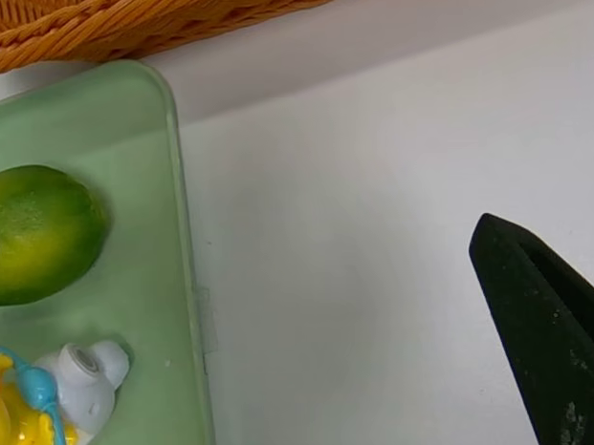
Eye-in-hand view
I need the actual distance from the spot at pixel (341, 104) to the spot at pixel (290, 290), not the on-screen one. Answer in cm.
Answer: about 9.4 centimeters
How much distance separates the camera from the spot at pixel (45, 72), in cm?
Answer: about 35.9 centimeters
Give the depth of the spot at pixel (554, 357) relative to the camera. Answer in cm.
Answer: about 10.2 centimeters
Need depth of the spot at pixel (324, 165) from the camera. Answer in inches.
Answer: about 12.0 inches
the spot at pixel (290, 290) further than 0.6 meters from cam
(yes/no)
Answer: no
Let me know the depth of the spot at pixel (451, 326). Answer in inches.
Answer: about 10.7 inches
